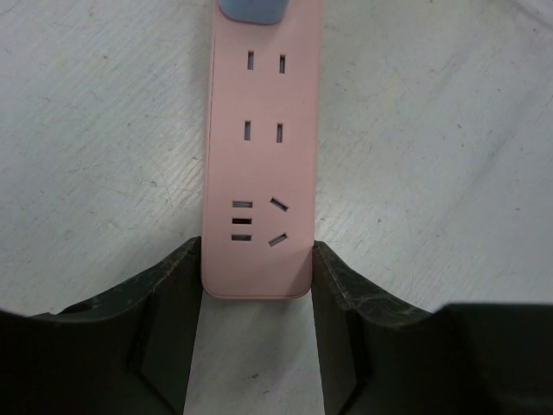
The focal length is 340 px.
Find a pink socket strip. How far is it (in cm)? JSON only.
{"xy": [257, 237], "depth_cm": 13.1}
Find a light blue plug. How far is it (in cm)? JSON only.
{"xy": [270, 13], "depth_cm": 12.9}
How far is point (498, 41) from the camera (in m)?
0.19
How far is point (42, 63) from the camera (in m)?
0.14
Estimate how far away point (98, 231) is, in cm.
14.5
